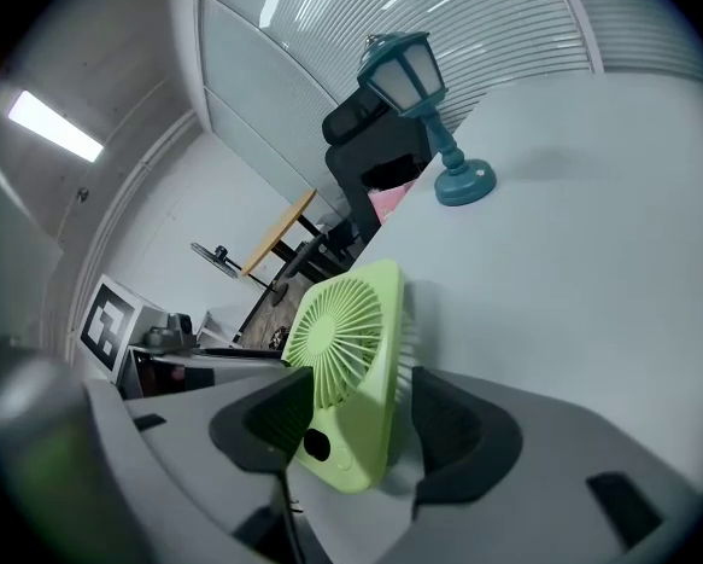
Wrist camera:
1. Point (201, 208) is how far from the camera in millimetres?
2183 mm.
2. Camera distance of the fan at (345, 361) in millimetres?
109 mm.
3. In this picture, how far from the camera is point (283, 443) in millimetres?
64 mm.
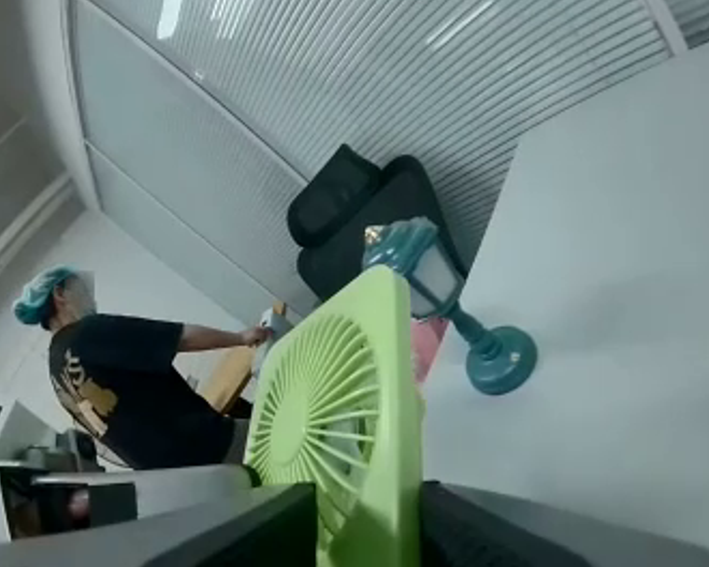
4. Point (346, 22) is how far from the camera in millimetres?
702 mm.
5. Camera distance of point (383, 527) in millimetres?
89 mm.
6. In this picture, how far from the camera is point (570, 540) in millimetres?
51 mm.
